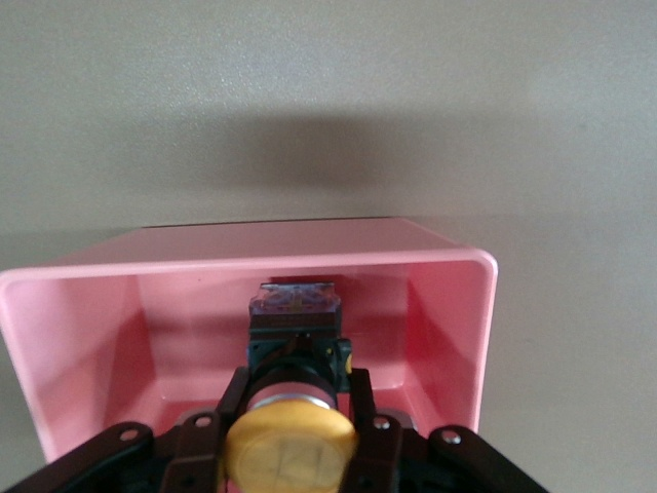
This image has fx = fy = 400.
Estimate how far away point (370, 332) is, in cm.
20.2
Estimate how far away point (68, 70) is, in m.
0.157
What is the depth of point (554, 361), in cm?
21.7
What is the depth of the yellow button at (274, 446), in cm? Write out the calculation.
Actual span ≈ 3.4 cm
Opposite edges: (226, 446), (354, 446)
Apparent span = 354 - 226 = 128 px
Distance from the camera = focal length * actual span / apparent span = 400 * 3.4 / 128 = 10.6 cm
